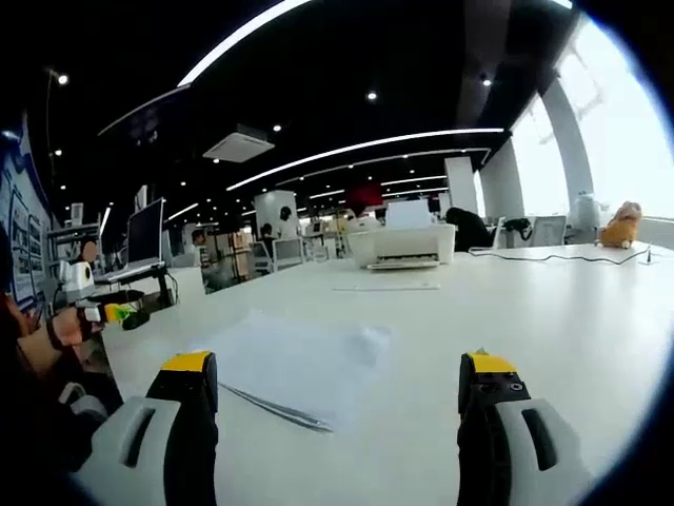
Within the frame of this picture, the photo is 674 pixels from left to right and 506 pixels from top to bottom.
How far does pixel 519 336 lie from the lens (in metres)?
0.213

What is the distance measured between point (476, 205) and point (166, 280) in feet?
20.534

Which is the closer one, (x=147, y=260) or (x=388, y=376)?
(x=388, y=376)

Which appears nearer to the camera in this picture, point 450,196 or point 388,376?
point 388,376

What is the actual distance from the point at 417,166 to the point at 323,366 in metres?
6.013

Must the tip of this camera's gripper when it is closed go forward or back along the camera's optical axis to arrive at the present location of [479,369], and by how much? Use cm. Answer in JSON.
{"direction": "back", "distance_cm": 5.3}

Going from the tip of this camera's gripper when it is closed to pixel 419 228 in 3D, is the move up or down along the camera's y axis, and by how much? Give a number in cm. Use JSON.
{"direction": "up", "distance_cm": 15.8}

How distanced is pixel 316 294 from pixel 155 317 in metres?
0.486

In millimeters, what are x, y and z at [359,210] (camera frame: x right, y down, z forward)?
(308, -645, 3053)

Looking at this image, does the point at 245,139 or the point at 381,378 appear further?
the point at 245,139

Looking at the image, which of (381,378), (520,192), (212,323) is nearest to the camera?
(381,378)

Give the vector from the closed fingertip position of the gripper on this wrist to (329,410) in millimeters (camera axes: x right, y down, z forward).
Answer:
(-19, 89, 44)

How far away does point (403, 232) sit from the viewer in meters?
0.800

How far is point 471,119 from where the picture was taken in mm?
2877

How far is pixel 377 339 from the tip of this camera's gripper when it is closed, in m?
0.194

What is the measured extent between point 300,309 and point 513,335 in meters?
0.422

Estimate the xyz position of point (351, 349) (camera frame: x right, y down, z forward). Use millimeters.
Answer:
(19, 129, 289)

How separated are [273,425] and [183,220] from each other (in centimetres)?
655.3

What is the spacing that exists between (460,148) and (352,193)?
3.309 metres

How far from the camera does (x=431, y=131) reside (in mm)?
3394

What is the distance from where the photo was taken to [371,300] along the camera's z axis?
48.7cm

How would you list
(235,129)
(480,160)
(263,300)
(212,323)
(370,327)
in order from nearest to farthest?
1. (370,327)
2. (212,323)
3. (263,300)
4. (235,129)
5. (480,160)

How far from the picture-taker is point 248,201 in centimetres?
531.2

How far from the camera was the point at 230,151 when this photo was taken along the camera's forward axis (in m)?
3.006

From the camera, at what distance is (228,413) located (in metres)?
0.162

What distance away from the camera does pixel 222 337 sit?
34.5 cm

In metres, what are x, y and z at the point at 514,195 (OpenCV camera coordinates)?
(3.715, -1.279, 3.435)
